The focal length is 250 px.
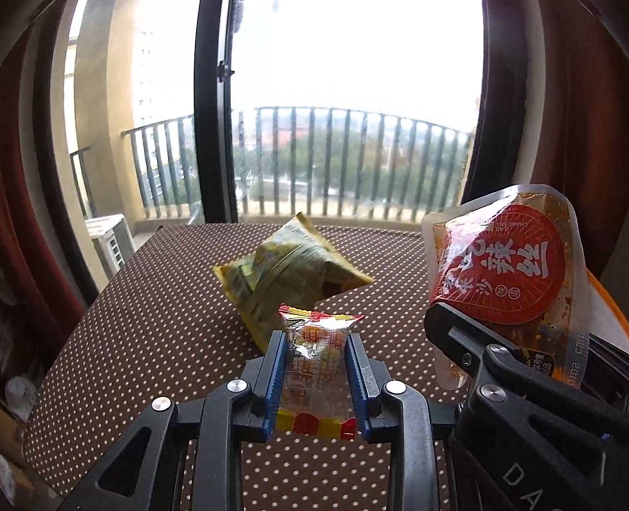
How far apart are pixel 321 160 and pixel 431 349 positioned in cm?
55.5

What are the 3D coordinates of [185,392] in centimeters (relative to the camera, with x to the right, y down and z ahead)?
(-14.5, 15.1, 23.0)

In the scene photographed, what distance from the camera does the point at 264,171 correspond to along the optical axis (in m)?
0.69

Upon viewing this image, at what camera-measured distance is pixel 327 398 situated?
0.10 metres

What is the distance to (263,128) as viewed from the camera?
616 millimetres

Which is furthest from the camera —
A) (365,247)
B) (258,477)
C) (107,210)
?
(107,210)

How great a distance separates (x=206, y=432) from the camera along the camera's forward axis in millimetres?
53

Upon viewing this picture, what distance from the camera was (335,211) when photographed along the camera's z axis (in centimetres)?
76.4

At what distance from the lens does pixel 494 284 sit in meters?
0.11

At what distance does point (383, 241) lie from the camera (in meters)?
0.52

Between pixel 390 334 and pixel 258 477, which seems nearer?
pixel 258 477

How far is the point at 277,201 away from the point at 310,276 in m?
0.49

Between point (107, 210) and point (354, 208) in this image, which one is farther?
point (107, 210)

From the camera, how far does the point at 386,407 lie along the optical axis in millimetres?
71

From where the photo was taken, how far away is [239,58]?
494 millimetres

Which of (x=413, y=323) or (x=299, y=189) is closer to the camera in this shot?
(x=413, y=323)

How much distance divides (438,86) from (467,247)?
655 millimetres

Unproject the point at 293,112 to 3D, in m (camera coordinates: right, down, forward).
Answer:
(-0.053, -0.374, 0.593)

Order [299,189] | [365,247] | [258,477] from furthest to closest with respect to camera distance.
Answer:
[299,189] → [365,247] → [258,477]

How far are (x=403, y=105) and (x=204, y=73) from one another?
0.51 m

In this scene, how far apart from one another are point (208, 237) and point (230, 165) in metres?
0.25

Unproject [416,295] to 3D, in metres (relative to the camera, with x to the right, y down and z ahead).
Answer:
(0.166, 0.062, 0.389)

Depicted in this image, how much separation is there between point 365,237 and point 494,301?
430 millimetres
